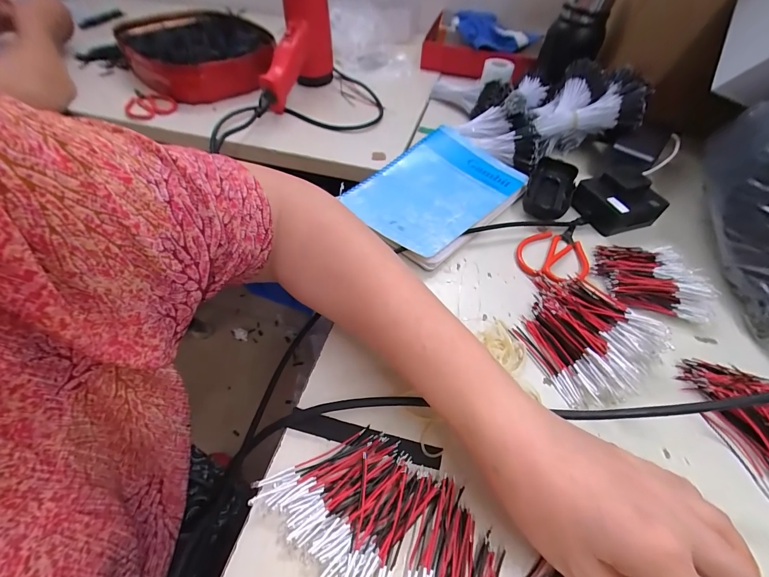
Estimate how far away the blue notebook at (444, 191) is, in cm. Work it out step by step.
Endpoints: (340, 199), (526, 177)
Actual size: about 23.8 cm
Size in pixels = sqrt((526 - 340)^2 + (199 - 177)^2) = 187 px
Focal length: about 330 px
Distance = focal length * actual size / size in pixels = 330 * 23.8 / 187 = 42.0 cm
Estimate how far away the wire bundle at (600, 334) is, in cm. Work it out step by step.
Endpoints: (532, 279), (663, 352)
Actual size: about 13.4 cm
Size in pixels = sqrt((663 - 532)^2 + (352 - 279)^2) = 150 px
Distance = focal length * actual size / size in pixels = 330 * 13.4 / 150 = 29.5 cm
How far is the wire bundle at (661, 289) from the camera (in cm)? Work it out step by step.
Endpoints: (592, 265), (716, 297)
Actual size: about 13.5 cm
Size in pixels = sqrt((716 - 592)^2 + (297 - 265)^2) = 128 px
Distance = focal length * actual size / size in pixels = 330 * 13.5 / 128 = 34.8 cm
